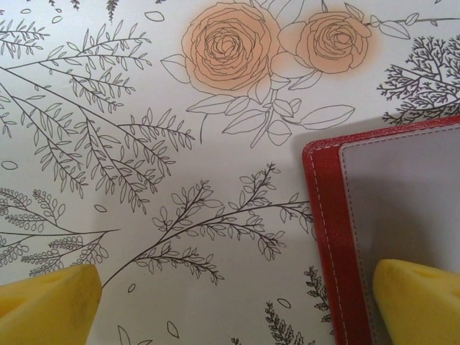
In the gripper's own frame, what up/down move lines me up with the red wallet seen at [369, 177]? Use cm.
Shift 2.9 centimeters up.
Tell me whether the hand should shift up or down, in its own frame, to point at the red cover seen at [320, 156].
Go up.
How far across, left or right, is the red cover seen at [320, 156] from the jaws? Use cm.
2.9 centimeters right, more or less.
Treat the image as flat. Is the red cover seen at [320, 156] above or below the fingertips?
In the image, the red cover seen at [320, 156] is above the fingertips.
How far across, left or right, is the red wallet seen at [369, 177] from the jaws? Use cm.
4.5 centimeters right, more or less.
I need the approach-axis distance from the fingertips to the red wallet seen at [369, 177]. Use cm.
Approx. 1.6 centimeters.
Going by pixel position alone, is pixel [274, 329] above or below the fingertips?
In the picture, pixel [274, 329] is below the fingertips.
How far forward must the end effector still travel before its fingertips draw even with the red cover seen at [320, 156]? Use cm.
About 2.1 centimeters along the axis.
